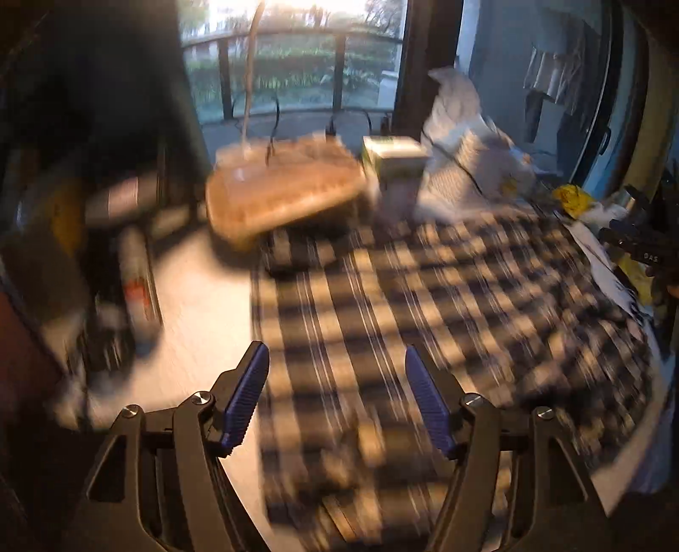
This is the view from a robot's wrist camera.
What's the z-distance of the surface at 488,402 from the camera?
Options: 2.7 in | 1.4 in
2.7 in
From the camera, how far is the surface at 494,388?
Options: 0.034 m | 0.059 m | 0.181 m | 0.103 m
0.181 m
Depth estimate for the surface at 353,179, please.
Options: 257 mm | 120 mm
257 mm
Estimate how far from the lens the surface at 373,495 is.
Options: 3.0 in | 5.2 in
5.2 in
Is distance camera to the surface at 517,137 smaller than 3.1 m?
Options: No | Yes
Yes
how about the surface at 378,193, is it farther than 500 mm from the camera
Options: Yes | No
No
